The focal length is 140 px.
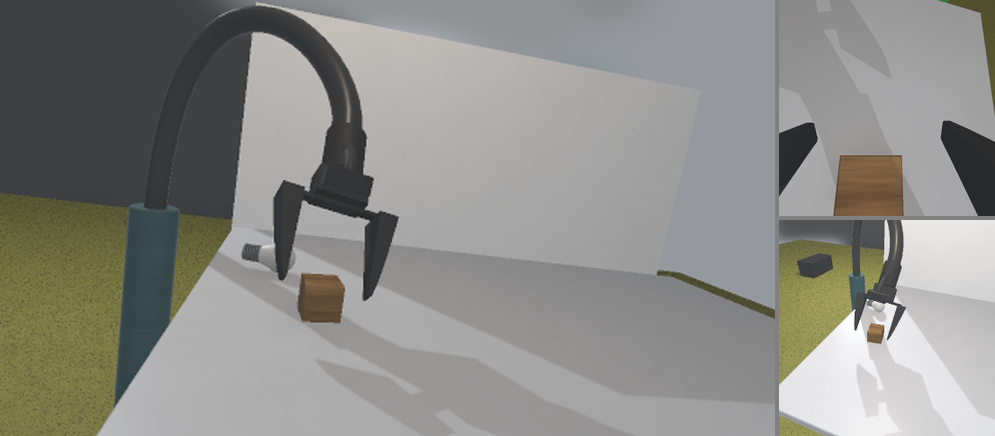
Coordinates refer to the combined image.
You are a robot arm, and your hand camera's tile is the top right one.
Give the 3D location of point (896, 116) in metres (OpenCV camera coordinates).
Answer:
(0.011, 0.009, 0.158)

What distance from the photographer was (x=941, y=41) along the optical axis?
20.7cm

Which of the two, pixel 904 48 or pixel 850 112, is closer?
pixel 850 112

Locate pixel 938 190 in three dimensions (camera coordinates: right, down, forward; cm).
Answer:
(5.3, 8.4, 13.9)

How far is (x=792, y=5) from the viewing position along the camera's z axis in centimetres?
18.5

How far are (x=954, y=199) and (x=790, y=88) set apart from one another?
0.21 metres

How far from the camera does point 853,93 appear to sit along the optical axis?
0.520 feet

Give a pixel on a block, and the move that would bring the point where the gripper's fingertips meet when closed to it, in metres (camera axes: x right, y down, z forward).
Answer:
(869,186), offset (-0.005, 0.035, -0.011)

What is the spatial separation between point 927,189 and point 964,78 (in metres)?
0.15

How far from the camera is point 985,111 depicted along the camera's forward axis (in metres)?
0.18

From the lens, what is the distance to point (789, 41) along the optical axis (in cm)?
16.7

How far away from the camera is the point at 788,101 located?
0.474 feet

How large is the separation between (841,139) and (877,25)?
16.4cm

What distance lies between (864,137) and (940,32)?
0.645ft

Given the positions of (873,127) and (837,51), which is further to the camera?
(837,51)

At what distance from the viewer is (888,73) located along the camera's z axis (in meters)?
0.17

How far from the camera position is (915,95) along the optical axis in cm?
17.0
